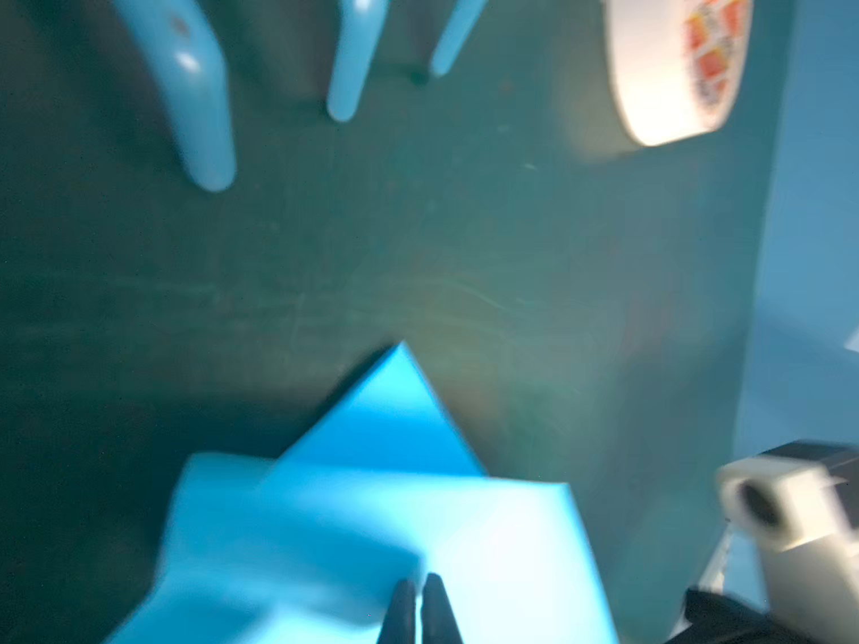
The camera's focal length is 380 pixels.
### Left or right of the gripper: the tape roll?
right

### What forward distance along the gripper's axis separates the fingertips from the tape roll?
107 mm

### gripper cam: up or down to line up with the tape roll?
up

